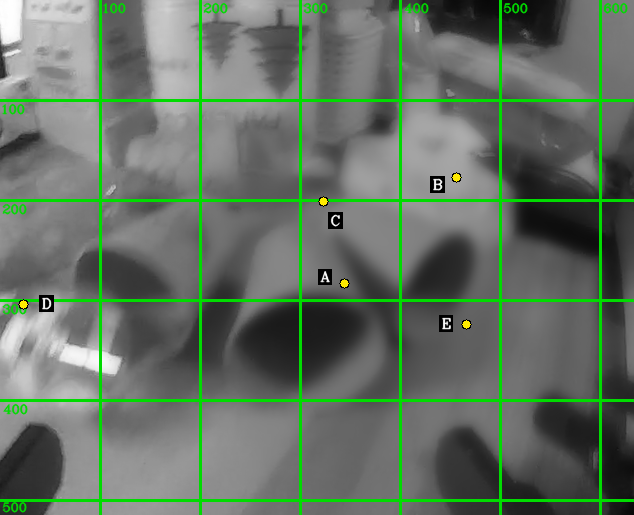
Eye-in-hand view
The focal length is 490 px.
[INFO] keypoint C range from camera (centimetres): 39.8
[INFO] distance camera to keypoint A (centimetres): 21.8
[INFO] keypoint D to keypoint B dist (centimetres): 28.2
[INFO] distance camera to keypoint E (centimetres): 30.5
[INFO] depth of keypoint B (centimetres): 33.5
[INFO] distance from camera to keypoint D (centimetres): 19.5
